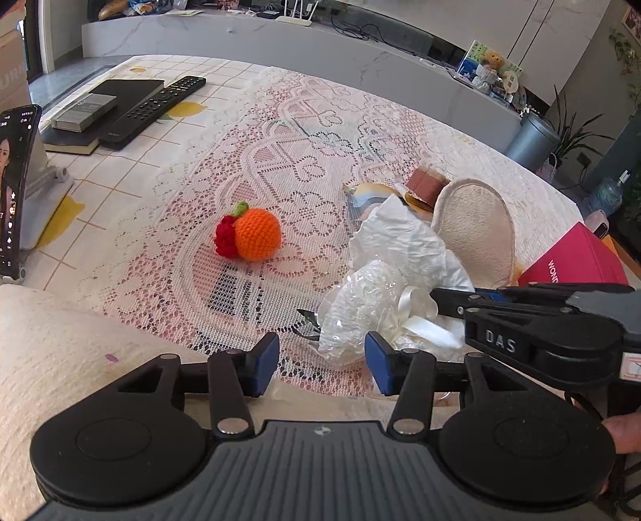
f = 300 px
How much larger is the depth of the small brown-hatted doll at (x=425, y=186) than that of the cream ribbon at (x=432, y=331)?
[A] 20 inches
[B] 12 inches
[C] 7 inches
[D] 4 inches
D

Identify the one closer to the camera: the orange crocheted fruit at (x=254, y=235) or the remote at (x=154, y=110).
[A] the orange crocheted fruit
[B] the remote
A

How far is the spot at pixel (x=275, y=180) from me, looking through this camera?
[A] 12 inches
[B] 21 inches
A

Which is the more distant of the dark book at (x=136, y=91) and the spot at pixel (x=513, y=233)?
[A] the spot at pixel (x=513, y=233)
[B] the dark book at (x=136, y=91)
B

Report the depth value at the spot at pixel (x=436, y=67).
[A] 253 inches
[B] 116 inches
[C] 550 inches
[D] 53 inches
D

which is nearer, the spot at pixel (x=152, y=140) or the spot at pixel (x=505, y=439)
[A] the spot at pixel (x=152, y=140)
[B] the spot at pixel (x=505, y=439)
B

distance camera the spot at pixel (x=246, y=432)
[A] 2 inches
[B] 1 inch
A

